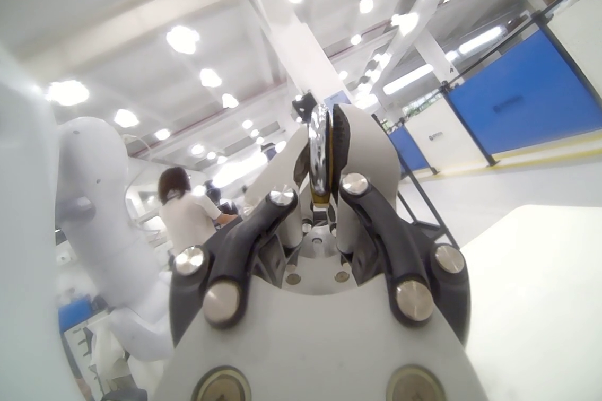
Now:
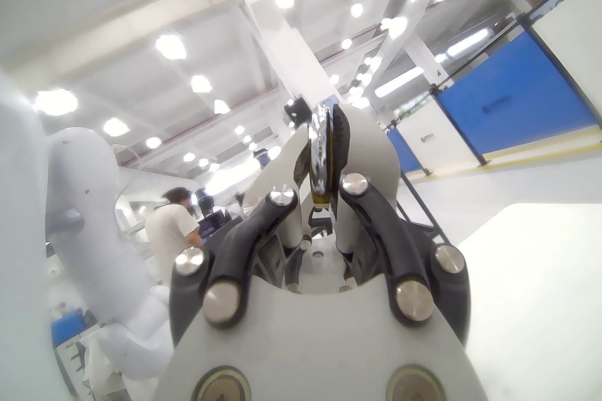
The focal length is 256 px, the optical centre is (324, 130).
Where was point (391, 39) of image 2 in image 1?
[402, 35]
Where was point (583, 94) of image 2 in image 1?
[597, 96]
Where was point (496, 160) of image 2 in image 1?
[506, 161]
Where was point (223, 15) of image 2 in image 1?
[233, 9]
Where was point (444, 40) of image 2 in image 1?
[455, 37]
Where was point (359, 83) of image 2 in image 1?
[368, 79]
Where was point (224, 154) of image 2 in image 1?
[231, 147]
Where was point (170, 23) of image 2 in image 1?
[181, 17]
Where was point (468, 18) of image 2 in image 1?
[480, 15]
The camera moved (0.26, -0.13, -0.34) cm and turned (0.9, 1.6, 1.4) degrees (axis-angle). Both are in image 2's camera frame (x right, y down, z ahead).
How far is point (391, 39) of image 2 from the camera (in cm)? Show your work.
Same point in image 1: (402, 35)
Lens distortion: small
With the camera's turn undone = (402, 35) rotated by (-0.9, -1.6, -1.4) degrees = (392, 39)
Parallax in x = 392 − 391 = 1 px, too small to triangulate
Depth by eye ≈ 526.7 cm
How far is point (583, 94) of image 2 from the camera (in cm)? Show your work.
Same point in image 1: (597, 96)
Lens distortion: too large to triangulate
Depth by eye ≈ 186.3 cm
